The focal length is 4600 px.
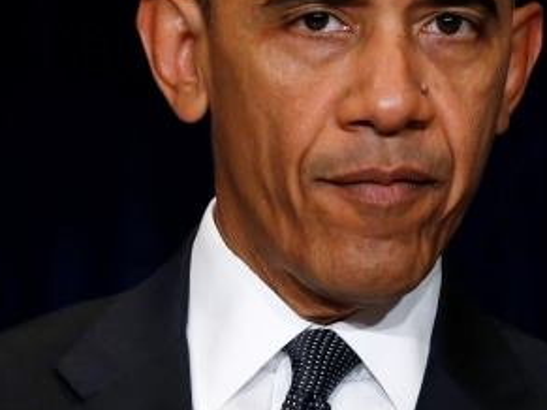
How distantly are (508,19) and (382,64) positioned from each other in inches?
9.9

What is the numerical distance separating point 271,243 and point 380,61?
0.28 metres

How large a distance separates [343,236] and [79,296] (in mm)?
5527

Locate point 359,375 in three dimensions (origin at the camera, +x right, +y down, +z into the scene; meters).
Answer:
(0.07, 0.14, 3.83)

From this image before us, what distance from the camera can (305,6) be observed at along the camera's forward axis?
3.62 meters

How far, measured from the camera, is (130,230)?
9.17 meters

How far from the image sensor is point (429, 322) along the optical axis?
12.9ft

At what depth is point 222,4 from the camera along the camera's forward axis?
3815 mm

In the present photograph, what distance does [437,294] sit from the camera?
396cm

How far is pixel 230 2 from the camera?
379 cm

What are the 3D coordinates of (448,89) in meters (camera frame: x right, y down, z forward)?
(0.14, -0.09, 3.59)

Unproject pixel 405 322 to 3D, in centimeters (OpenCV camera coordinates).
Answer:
(11, 10, 388)

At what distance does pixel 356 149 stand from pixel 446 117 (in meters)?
0.08

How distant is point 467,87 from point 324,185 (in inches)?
5.4

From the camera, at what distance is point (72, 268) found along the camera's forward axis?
9.14 metres

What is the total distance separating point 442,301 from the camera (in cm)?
398

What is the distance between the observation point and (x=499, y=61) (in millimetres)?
3687

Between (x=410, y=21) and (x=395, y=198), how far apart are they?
0.46 ft
